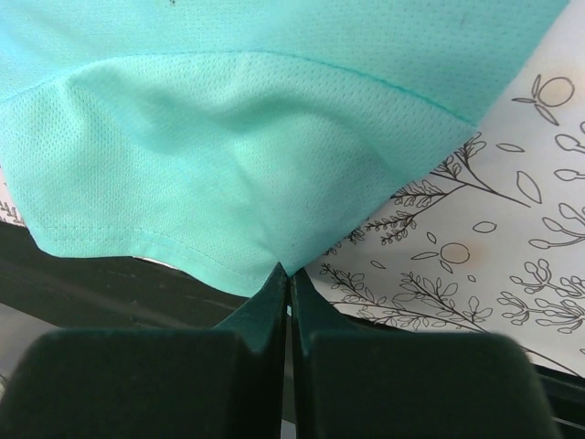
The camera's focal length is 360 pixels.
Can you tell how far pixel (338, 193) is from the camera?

Approximately 11.4 cm

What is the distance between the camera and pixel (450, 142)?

Approximately 9.3 cm

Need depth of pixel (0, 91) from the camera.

Approximately 13.8 cm

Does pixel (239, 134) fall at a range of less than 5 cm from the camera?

No

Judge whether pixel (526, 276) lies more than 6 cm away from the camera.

Yes

